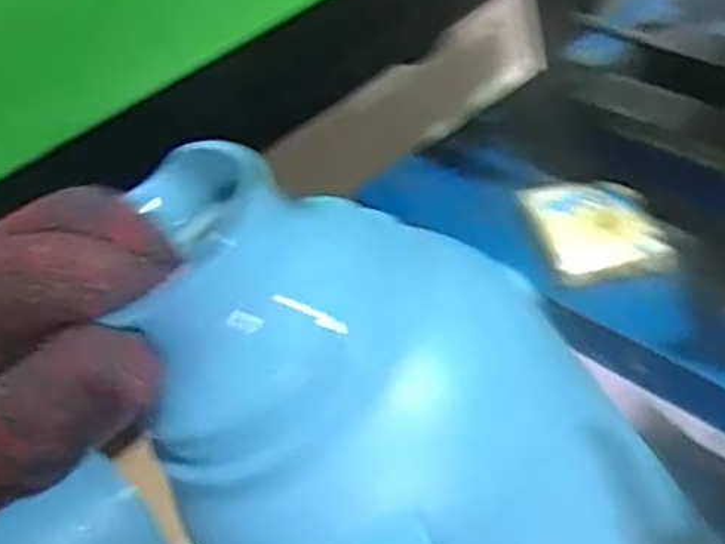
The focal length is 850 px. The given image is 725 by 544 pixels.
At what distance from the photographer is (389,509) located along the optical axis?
248mm

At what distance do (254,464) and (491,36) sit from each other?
1119mm

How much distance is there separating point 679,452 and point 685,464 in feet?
0.046

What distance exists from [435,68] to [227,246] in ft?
2.848

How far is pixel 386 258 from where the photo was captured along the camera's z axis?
0.882ft

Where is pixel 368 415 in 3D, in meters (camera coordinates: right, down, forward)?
(0.002, 0.042, 0.248)

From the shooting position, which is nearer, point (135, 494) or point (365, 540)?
point (365, 540)

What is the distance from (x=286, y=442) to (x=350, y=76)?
783 mm

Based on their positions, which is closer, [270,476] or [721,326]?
[270,476]

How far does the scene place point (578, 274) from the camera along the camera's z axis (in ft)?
2.071

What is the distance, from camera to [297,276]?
254mm

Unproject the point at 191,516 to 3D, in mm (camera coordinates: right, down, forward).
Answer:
(-55, 79, 273)

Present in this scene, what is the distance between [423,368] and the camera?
264 mm

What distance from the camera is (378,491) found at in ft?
0.810

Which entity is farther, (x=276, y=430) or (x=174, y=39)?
(x=174, y=39)

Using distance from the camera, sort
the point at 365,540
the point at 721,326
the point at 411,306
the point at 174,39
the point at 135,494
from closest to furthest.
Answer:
the point at 365,540 < the point at 411,306 < the point at 174,39 < the point at 721,326 < the point at 135,494

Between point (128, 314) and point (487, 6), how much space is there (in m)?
1.065

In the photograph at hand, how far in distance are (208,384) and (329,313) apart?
4.1 cm

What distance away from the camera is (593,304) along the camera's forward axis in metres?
0.628

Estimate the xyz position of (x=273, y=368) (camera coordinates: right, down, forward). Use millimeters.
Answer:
(-26, 28, 248)

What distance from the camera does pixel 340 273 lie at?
0.844 ft

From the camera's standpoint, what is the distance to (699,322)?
61.3cm

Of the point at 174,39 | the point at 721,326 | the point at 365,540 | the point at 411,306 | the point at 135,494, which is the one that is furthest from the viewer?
the point at 135,494
